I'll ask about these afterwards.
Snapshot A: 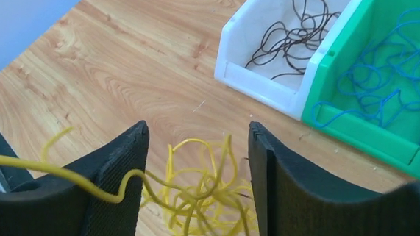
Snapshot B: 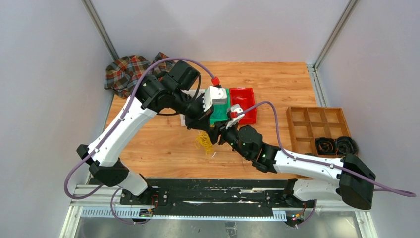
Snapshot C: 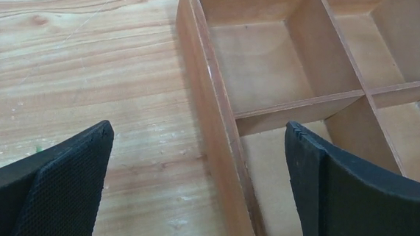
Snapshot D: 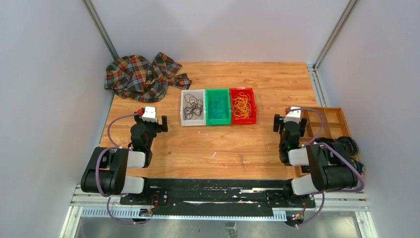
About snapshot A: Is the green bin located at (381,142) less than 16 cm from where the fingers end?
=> No
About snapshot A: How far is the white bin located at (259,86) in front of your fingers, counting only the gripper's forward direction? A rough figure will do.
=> Around 15 cm
